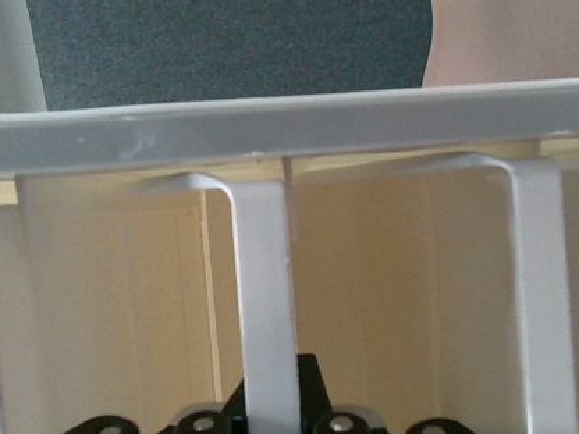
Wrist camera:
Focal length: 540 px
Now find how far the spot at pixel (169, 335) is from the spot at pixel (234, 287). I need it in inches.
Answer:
1.6in
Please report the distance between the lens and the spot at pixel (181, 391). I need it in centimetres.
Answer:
23.1cm
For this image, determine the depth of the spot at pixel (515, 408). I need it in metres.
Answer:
0.136m
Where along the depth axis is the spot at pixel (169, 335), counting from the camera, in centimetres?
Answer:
23.0cm
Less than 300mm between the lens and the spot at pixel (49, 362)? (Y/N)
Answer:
Y
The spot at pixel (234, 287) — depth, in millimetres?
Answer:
257mm
